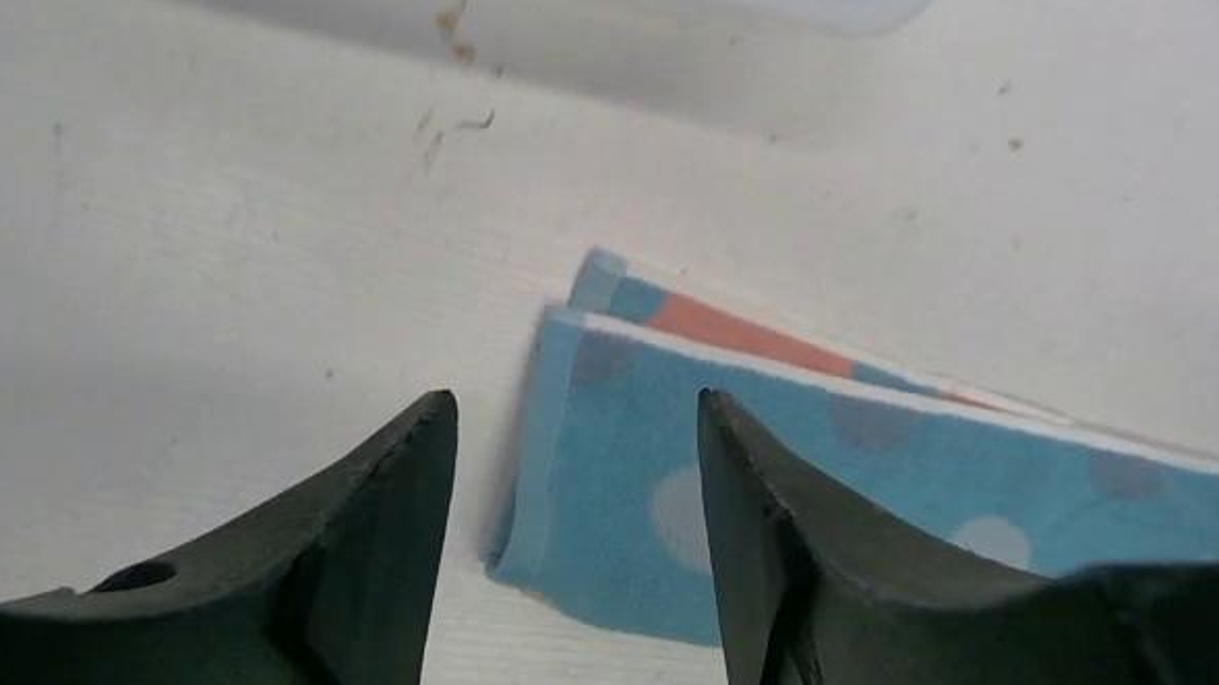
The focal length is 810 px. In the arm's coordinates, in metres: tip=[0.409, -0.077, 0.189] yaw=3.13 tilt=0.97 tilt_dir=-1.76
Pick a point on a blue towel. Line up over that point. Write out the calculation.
Blue towel: at (603, 539)
Spot straight below the gripper: (484, 377)
Error right in the image ~ 0.047 m
Error up in the image ~ -0.062 m
Image right, in the arm's axes = (cos(yaw), sin(yaw)) = (cos(3.13), sin(3.13)) = (-1.000, 0.012)
Image up, in the arm's axes = (-sin(yaw), cos(yaw)) = (-0.012, -1.000)
Move = error right * image right + error up * image up = 0.047 * (-1.000, 0.012) + (-0.062) * (-0.012, -1.000) = (-0.046, 0.063) m
Goal = tip + move = (0.409, -0.077) + (-0.046, 0.063) = (0.363, -0.014) m
Distance to move = sqrt((-0.046)**2 + 0.063**2) = 0.078 m
Lined up before the move (within 0.02 m)? 0.078 >= 0.02, so no
